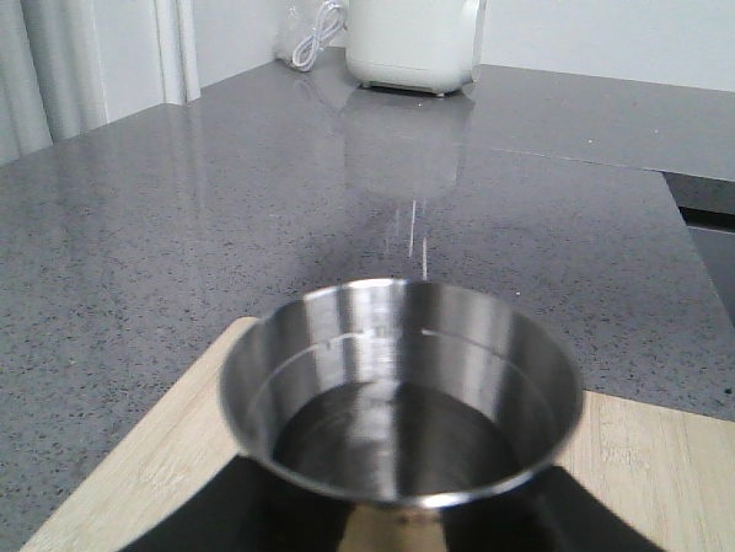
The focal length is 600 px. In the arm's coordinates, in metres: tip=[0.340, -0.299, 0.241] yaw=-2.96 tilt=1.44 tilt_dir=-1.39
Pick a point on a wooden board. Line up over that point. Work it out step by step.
Wooden board: pixel (697, 482)
Spot straight below the gripper: (391, 442)
Gap right in the picture: about 0.136 m
Gap up in the picture: about 0.101 m (as if seen from straight overhead; perspective puts the point's pixel below the landing spot)
Picture right, in the arm's axes = (cos(yaw), sin(yaw)) = (cos(-2.96), sin(-2.96)) = (-0.984, -0.181)
Picture up, in the arm's axes = (-sin(yaw), cos(yaw)) = (0.181, -0.984)
Move = gap right * picture right + gap up * picture up = 0.136 * (-0.984, -0.181) + 0.101 * (0.181, -0.984) = (-0.116, -0.124) m
Target = tip + move = (0.340, -0.299) + (-0.116, -0.124) = (0.224, -0.423) m
Distance to move = sqrt((-0.116)^2 + (-0.124)^2) = 0.170 m
Lined up already (within 0.02 m)? 0.170 >= 0.02, so no
